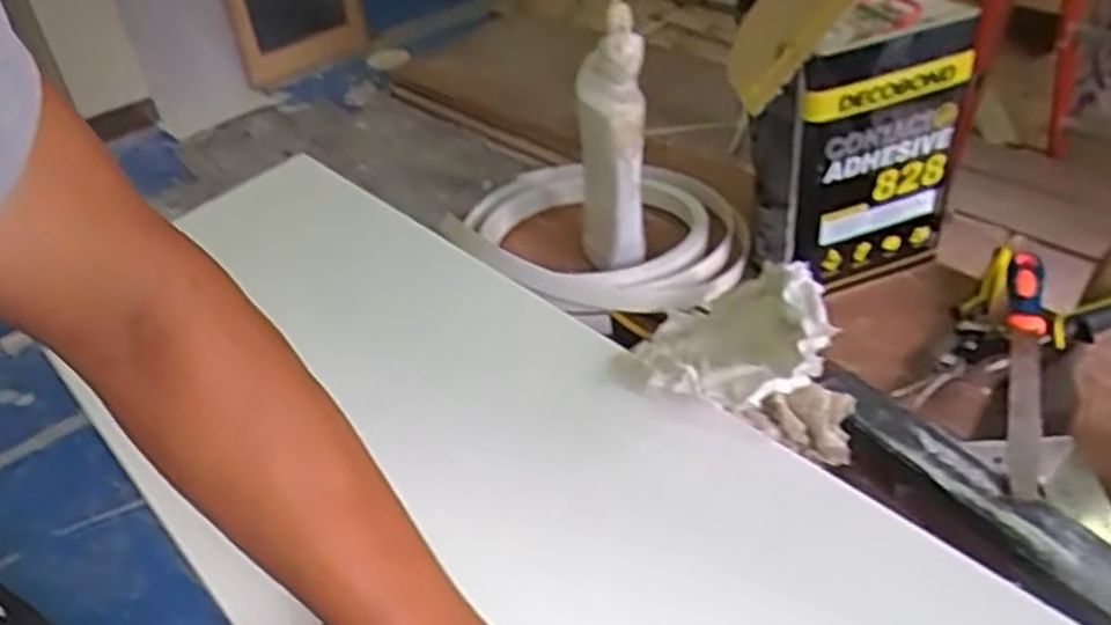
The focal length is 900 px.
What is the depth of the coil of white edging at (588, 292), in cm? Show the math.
Edges: (447, 237), (749, 237)
Real span ≈ 30.5 cm
Apparent span = 749 - 447 = 302 px
Depth = focal length * real span / apparent span = 900 * 30.5 / 302 = 90.9 cm
